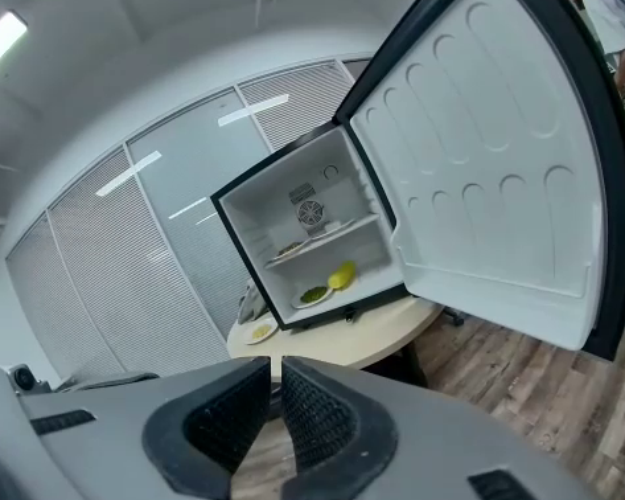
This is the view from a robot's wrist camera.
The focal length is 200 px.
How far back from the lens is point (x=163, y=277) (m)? 1.346 m.
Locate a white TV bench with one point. This image doesn't seem to have a white TV bench in it.
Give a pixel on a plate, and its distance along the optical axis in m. (x=260, y=331), 0.687 m
